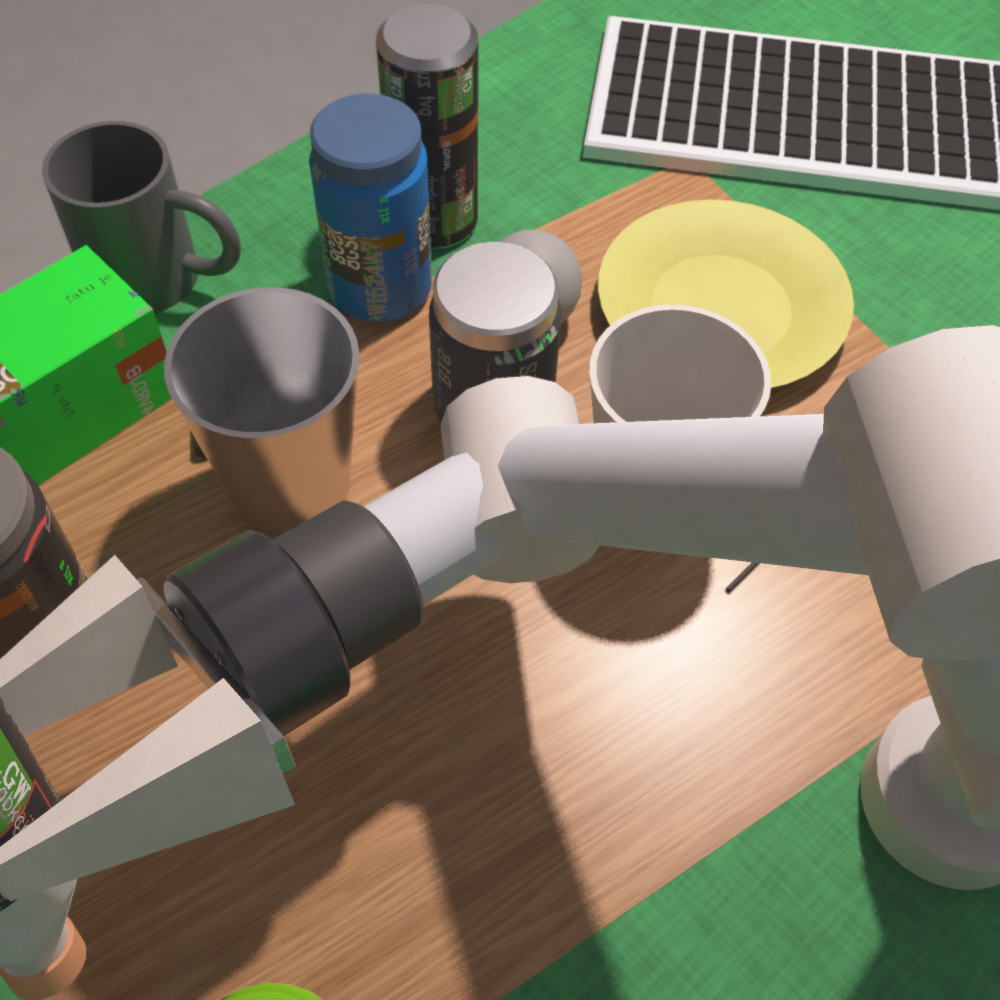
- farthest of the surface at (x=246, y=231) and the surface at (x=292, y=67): the surface at (x=292, y=67)
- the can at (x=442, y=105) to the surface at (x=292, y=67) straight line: 65 in
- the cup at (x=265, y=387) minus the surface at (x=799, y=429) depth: 10 in
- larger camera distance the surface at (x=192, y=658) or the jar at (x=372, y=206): the jar at (x=372, y=206)
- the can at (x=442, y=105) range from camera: 25 in
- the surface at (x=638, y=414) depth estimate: 25 in
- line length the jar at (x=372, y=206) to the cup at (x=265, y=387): 4 in
